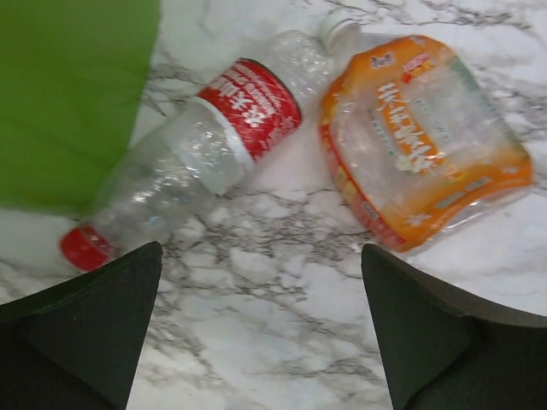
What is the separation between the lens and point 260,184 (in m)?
0.274

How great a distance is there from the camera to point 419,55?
0.786ft

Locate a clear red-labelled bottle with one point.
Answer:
(205, 154)

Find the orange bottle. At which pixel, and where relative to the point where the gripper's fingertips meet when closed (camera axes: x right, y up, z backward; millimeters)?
(419, 141), offset (108, 67, -86)

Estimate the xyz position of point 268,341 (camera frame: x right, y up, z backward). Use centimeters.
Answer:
(-0.6, -10.2, -25.8)

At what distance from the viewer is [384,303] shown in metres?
0.119

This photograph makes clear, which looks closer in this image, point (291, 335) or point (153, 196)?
point (153, 196)

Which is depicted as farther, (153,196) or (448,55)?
(448,55)

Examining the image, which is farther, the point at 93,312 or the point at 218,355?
the point at 218,355

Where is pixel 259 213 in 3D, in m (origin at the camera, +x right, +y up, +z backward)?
(-0.014, -0.004, -0.271)

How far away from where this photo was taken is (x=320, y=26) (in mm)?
280

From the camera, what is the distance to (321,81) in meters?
0.246

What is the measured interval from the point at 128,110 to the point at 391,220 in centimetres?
21.3

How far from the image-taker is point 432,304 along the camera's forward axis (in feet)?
0.272

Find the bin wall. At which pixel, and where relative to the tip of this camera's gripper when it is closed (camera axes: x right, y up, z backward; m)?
[73, 94], offset (-0.107, 0.083, -0.037)

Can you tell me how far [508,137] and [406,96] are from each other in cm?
7.3

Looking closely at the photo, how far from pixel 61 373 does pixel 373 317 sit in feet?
0.340

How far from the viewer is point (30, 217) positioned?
26.6 cm

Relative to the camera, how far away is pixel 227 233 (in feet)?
0.880

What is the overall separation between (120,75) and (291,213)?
0.161 metres
